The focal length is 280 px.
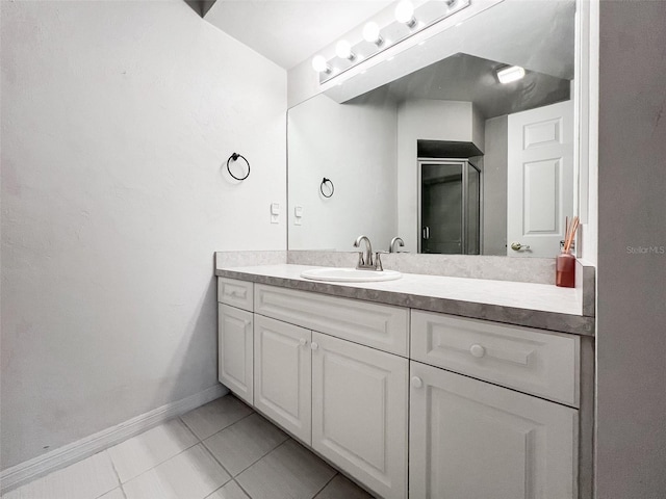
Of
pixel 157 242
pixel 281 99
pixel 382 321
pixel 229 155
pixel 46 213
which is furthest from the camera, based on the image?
pixel 281 99

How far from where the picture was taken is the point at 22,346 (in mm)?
1100

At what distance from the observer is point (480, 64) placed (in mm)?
1275

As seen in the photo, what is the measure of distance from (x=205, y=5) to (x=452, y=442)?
7.47 ft

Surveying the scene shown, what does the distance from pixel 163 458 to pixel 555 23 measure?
240 cm

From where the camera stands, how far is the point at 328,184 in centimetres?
190

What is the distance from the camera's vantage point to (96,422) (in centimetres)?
128

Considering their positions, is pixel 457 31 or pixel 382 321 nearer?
pixel 382 321

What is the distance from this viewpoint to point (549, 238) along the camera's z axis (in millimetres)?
1118

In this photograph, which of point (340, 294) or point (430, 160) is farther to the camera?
point (430, 160)

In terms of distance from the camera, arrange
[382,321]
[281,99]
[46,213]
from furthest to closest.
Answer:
1. [281,99]
2. [46,213]
3. [382,321]

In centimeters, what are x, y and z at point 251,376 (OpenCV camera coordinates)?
(-42, 65, 144)

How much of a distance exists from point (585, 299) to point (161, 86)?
1890mm

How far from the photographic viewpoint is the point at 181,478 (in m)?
1.14

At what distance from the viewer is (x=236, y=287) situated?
1.54 metres

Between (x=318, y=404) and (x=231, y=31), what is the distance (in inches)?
81.4

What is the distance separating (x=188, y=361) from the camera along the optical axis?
1584 millimetres

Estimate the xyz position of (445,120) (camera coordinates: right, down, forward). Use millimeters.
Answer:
(555, -637, 1395)

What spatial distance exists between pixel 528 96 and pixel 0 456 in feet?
8.10

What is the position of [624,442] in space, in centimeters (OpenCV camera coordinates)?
(54, 36, 52)

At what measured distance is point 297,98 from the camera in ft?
6.62

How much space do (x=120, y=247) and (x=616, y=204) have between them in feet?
5.67

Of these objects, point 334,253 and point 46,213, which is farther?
point 334,253
